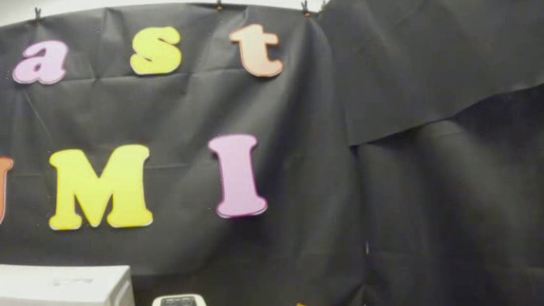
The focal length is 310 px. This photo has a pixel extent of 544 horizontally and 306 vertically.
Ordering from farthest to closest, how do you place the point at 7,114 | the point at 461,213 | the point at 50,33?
the point at 50,33 → the point at 7,114 → the point at 461,213

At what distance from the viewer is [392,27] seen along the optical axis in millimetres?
901

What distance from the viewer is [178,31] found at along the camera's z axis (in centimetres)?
111.9

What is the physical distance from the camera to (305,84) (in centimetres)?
118.4

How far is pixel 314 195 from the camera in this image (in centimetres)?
105.8

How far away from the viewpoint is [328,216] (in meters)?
1.04

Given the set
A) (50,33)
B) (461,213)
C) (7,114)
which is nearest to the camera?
(461,213)

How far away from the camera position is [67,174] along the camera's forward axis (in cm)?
84.3

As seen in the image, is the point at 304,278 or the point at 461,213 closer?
the point at 461,213

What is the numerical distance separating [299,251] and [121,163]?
697 millimetres

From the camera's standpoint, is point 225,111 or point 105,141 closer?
point 105,141

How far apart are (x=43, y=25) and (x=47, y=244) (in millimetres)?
1063

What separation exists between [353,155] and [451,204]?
0.47m

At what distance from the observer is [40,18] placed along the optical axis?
94.1cm

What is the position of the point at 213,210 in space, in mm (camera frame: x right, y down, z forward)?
(-187, 210, 950)

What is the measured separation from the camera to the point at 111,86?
97.6 cm

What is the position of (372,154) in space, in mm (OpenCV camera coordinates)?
(352, -3, 1021)

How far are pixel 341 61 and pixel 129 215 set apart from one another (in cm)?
103.8

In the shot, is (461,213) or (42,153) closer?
(461,213)

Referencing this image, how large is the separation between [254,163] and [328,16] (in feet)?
2.80

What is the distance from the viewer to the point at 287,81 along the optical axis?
115.1cm

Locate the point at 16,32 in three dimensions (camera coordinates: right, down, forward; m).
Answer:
(-1.034, -0.667, 0.873)

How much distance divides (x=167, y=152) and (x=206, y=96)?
271 millimetres
